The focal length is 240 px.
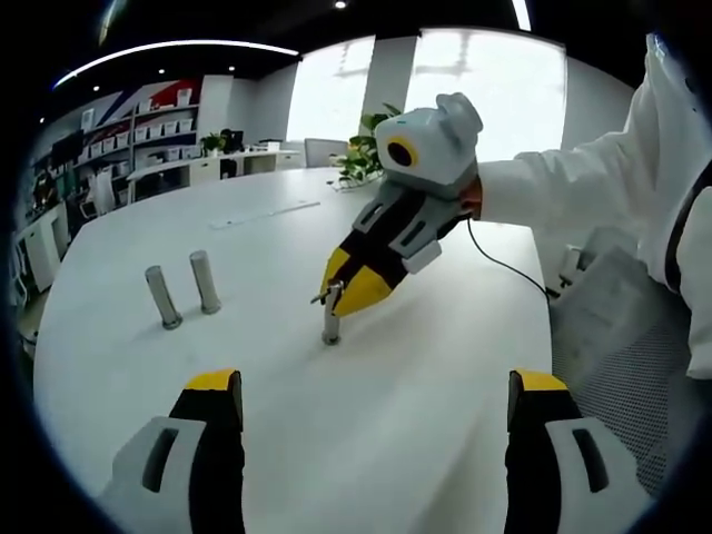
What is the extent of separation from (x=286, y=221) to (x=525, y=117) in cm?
252.7

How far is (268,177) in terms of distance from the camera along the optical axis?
89.7cm

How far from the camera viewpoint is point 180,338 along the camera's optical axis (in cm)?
16.8

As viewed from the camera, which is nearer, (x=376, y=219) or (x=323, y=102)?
(x=376, y=219)

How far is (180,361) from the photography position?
148 mm

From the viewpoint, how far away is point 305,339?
208mm

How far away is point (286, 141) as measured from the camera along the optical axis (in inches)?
144.89

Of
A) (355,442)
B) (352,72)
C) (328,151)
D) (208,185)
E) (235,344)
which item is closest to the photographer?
(355,442)

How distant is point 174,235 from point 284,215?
0.253 m

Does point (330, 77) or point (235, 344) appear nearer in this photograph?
point (235, 344)

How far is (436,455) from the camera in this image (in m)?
0.125

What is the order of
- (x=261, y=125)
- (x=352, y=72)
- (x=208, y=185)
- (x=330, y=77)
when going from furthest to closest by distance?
(x=261, y=125) → (x=330, y=77) → (x=352, y=72) → (x=208, y=185)

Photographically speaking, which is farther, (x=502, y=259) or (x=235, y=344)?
(x=502, y=259)

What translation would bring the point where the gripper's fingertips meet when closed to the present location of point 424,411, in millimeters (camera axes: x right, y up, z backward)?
(39, -52, -43)

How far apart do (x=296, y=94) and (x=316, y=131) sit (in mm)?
1074

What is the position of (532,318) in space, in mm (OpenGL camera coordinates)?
(238, -70, -283)

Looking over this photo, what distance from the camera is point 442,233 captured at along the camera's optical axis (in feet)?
0.600

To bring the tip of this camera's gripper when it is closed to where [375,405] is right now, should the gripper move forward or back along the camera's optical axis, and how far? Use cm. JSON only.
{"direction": "forward", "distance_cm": 4.5}

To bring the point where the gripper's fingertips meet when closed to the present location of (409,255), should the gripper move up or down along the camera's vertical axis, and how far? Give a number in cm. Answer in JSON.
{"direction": "up", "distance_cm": 7.0}

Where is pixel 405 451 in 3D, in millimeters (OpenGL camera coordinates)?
(24, -126, -128)

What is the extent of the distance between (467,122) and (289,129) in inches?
177.25

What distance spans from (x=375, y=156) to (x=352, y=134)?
257.1 cm

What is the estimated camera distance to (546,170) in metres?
0.180

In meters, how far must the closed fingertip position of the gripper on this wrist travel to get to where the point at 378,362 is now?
0.087

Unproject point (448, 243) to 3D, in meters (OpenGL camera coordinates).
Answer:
(0.168, 0.061, -0.486)

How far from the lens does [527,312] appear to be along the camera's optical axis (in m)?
0.297

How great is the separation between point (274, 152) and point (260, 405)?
3367mm
